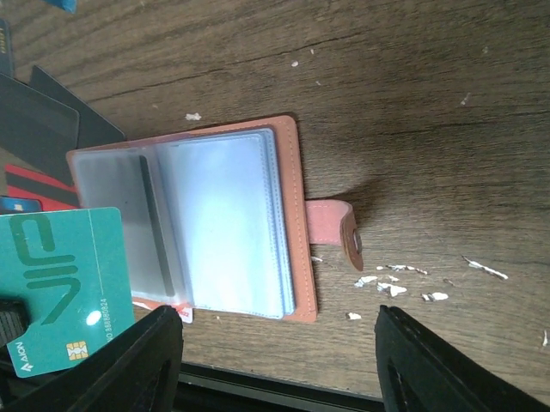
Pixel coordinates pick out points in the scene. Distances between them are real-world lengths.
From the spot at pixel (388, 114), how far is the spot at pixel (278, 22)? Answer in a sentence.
As the crow flies, the spot at pixel (388, 114) to the spot at pixel (278, 22) is 63 millimetres.

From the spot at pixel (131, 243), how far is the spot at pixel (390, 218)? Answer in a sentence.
As the crow flies, the spot at pixel (131, 243) to the spot at pixel (390, 218) is 146 millimetres.

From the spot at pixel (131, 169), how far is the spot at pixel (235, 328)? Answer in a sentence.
As the crow flies, the spot at pixel (131, 169) to the spot at pixel (235, 328) is 111 millimetres.

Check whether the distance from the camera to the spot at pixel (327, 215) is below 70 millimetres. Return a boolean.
False

